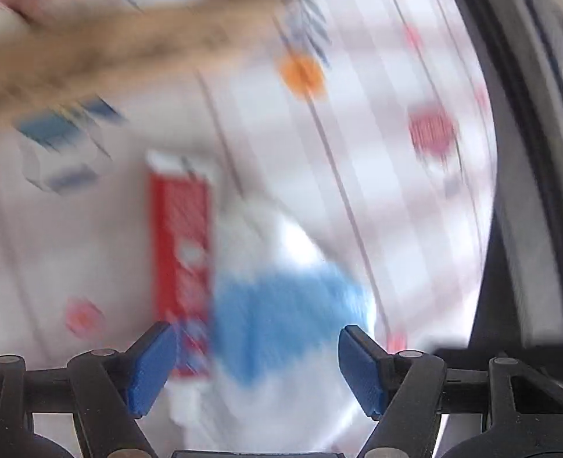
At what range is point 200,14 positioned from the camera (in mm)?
168

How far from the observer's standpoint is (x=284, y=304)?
0.240m

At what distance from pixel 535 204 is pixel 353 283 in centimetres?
40.4

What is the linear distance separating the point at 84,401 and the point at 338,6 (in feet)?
1.128

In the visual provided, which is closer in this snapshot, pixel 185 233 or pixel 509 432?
pixel 509 432

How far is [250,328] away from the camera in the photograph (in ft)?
0.769

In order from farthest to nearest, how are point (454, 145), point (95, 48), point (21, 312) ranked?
point (454, 145) > point (21, 312) > point (95, 48)

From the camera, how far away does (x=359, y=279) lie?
0.977 ft

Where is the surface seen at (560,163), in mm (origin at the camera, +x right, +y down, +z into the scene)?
(384, -89, 506)

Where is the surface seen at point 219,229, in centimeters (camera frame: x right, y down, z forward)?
(-3.6, 0.0, 25.2)

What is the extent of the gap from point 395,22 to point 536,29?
0.218 metres

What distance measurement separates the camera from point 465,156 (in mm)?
370

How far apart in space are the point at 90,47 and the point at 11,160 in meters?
0.097

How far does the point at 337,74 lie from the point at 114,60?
182 mm

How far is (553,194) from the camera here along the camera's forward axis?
520 mm

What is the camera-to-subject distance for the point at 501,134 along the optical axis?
53.3 cm

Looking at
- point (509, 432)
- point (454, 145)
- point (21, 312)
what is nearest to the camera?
point (509, 432)

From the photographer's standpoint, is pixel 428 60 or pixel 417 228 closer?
pixel 417 228

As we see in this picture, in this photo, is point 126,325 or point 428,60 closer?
point 126,325

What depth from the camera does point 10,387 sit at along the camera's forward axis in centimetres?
7.2

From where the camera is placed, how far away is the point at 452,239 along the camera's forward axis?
34.5 centimetres

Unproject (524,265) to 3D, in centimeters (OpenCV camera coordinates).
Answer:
(31.4, 4.6, 50.1)

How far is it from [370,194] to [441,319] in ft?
0.386
